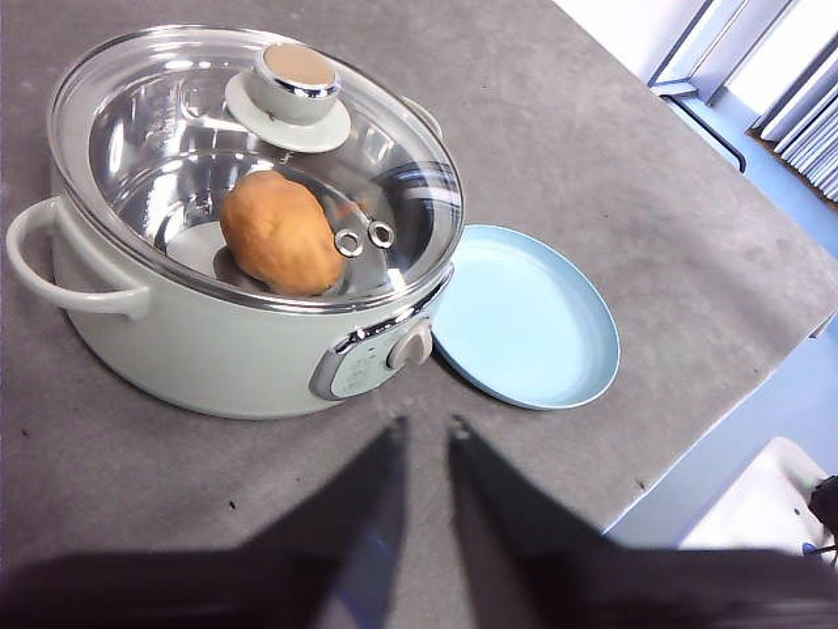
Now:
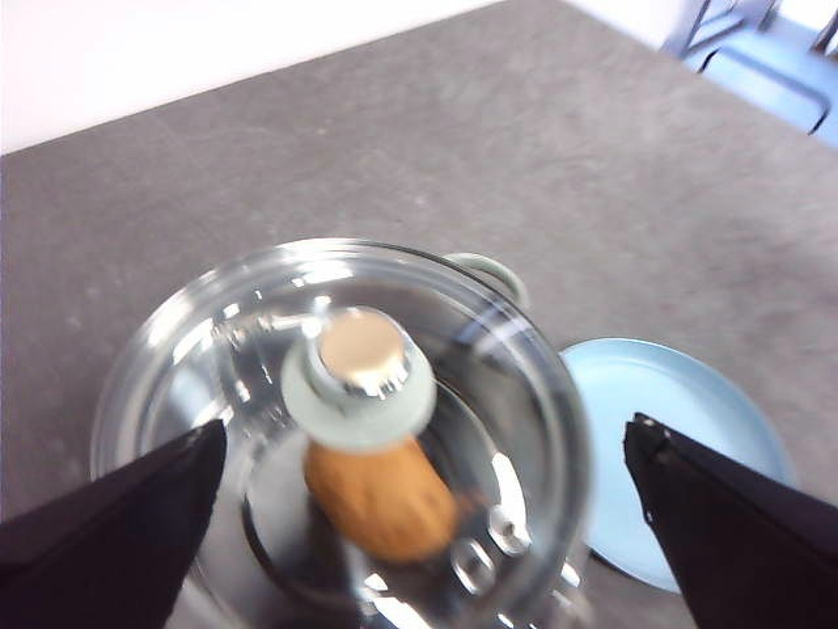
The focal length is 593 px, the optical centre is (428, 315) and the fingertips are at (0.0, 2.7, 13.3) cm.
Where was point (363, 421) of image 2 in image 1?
[285, 126]
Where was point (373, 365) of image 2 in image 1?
[304, 82]
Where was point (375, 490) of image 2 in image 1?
[281, 221]
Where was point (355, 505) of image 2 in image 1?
[261, 227]
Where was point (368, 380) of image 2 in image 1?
[298, 84]
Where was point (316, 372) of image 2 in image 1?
[258, 70]
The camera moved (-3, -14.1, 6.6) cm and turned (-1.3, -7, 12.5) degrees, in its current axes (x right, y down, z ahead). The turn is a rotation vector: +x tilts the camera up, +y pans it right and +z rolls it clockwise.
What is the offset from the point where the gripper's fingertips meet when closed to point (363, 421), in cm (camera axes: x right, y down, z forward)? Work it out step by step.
Same point in image 1: (285, 126)
Lens distortion: small
Corrected for the turn = (285, 126) rotated by (1.3, 7, -12.5) degrees = (321, 143)
Disparity in y = 143 - 421 = -278 px
Pixels from centre = 143 - 315 = -172 px
Depth = (focal length · move down - pixels from centre · move ahead) / disparity = (593 · (-14.1) - (-172) · 6.6) / (-278) = (-8361.3 - (-1135.2)) / (-278) = -7226.1 / (-278) = 26.0 cm
Right of the camera = (x - centre x) · depth / focal length = (363 - 428) · 26.0 / 593 = -2.8 cm
Down from the camera = (y - centre y) · depth / focal length = (421 - 315) · 26.0 / 593 = 4.6 cm
From the fingertips = (right, down, depth) - fingertips = (-2.8, 4.6, 26.0) - (0.0, 2.7, 13.3) = (-2.8, 1.9, 12.7) cm
Between the fingers? no
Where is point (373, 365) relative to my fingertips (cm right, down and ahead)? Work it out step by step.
Same point in image 1: (304, 82)
Lens distortion: small
Corrected for the turn = (304, 82) rotated by (1.3, 7, -12.5) degrees = (329, 96)
Disparity in y = 96 - 365 = -269 px
Pixels from centre = 96 - 315 = -219 px
Depth = (focal length · move down - pixels from centre · move ahead) / disparity = (593 · (-14.1) - (-219) · 6.6) / (-269) = (-8361.3 - (-1445.4)) / (-269) = -6915.9 / (-269) = 25.7 cm
Right of the camera = (x - centre x) · depth / focal length = (373 - 428) · 25.7 / 593 = -2.4 cm
Down from the camera = (y - centre y) · depth / focal length = (365 - 315) · 25.7 / 593 = 2.2 cm
From the fingertips = (right, down, depth) - fingertips = (-2.4, 2.2, 25.7) - (0.0, 2.7, 13.3) = (-2.4, -0.5, 12.4) cm
Between the fingers? no
